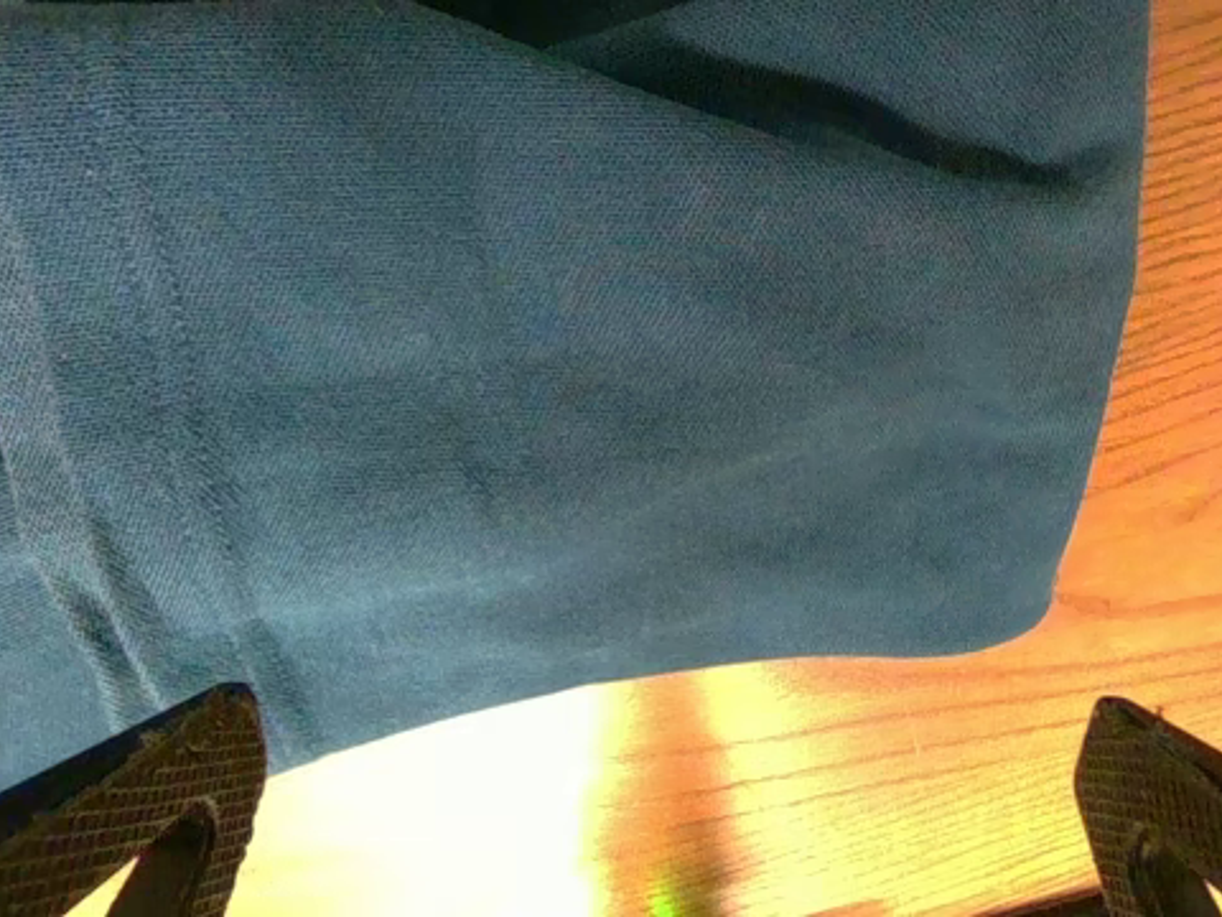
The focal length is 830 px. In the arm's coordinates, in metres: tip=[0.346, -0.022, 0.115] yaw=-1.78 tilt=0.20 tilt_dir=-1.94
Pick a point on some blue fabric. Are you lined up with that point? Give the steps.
Blue fabric: pixel (535, 365)
Where the gripper would land: (585, 419)
Error right in the image ≈ -0.010 m
Error up in the image ≈ 0.013 m
Image right, in the arm's axes = (cos(yaw), sin(yaw)) = (cos(-1.78), sin(-1.78)) = (-0.208, -0.978)
Image up, in the arm's axes = (-sin(yaw), cos(yaw)) = (0.978, -0.208)
Move = error right × image right + error up × image up = -0.010 × (-0.208, -0.978) + 0.013 × (0.978, -0.208) = (0.015, 0.007) m
Target = tip + move = (0.346, -0.022) + (0.015, 0.007) = (0.361, -0.015) m
Distance to move = √(0.015² + 0.007²) = 0.017 m
Lined up (within 0.02 m)? 0.017 < 0.02, so yes
